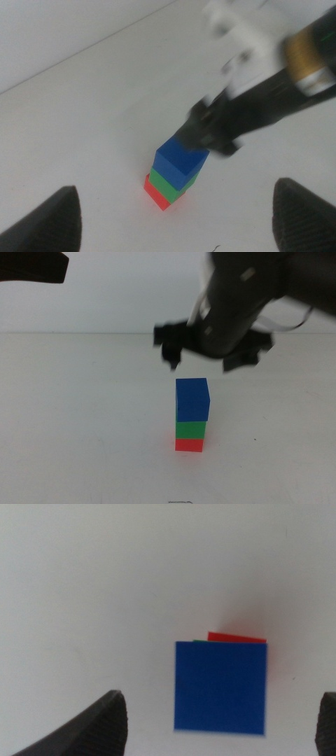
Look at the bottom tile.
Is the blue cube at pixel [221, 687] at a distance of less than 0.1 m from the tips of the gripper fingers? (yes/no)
Yes
